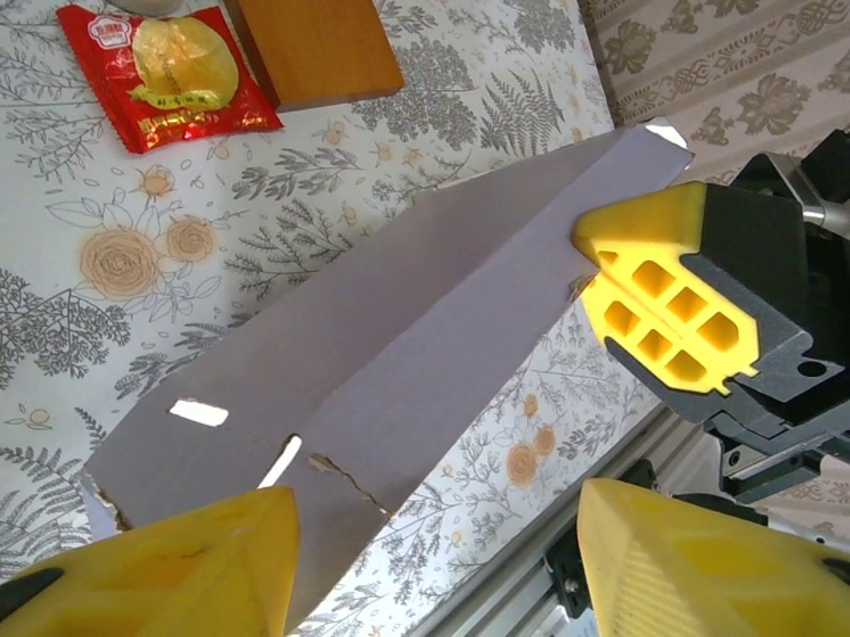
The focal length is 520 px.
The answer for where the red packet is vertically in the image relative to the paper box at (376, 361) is up.
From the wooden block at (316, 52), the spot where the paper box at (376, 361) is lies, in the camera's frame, 7.0 centimetres to the right, 20.6 centimetres down and 25.4 centimetres back.
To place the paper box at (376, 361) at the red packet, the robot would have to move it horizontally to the left in the image.
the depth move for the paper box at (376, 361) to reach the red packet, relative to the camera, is farther
